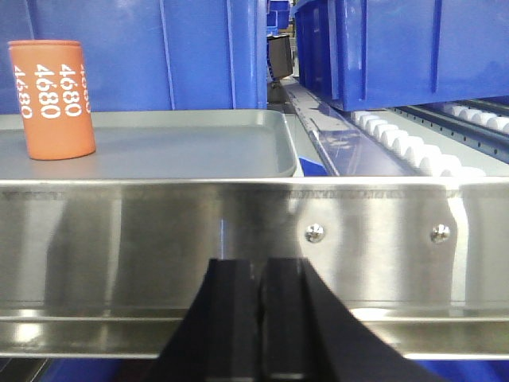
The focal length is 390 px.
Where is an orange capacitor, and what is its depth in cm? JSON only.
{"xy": [52, 100], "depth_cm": 26.5}
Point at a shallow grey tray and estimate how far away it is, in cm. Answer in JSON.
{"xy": [200, 146], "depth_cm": 32.8}
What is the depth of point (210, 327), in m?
0.081
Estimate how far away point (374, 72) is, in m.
0.552
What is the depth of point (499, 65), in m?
0.555
